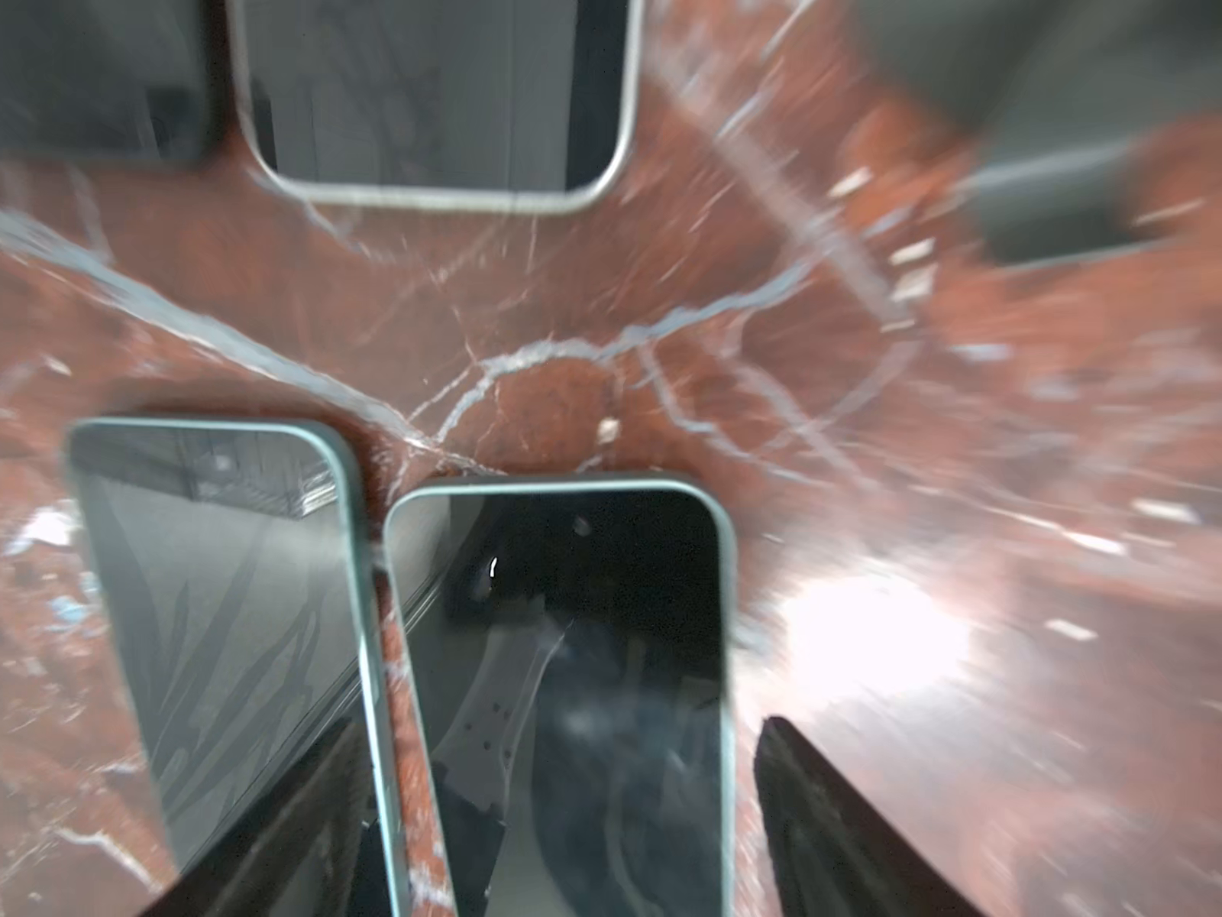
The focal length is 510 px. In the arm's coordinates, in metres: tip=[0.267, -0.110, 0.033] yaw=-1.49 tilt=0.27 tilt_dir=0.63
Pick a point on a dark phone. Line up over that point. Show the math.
Dark phone: at (53, 78)
Spot straight below the gripper: (574, 679)
Offset right in the picture ~ -0.101 m
Offset up in the picture ~ 0.115 m
Picture right, in the arm's axes = (cos(yaw), sin(yaw)) = (cos(-1.49), sin(-1.49)) = (0.081, -0.997)
Picture up, in the arm's axes = (-sin(yaw), cos(yaw)) = (0.997, 0.081)
Move = offset right * picture right + offset up * picture up = -0.101 * (0.081, -0.997) + 0.115 * (0.997, 0.081) = (0.106, 0.110) m
Goal = tip + move = (0.267, -0.110) + (0.106, 0.110) = (0.373, 0.000) m
Distance to move = sqrt(0.106**2 + 0.110**2) = 0.153 m
Lined up before the move (within 0.02 m)? 0.153 >= 0.02, so no
